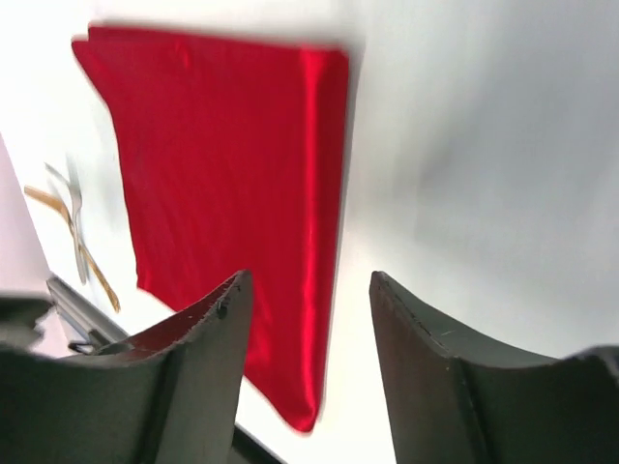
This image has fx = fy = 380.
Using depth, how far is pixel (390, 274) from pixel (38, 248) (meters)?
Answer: 0.747 meters.
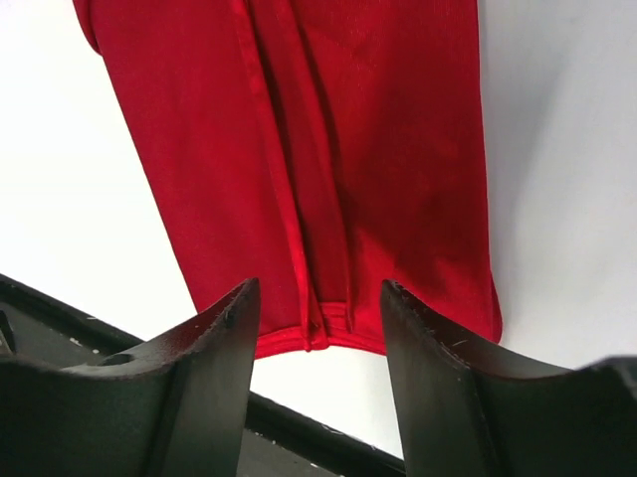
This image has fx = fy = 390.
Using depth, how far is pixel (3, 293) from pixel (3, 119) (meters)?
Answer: 0.211 meters.
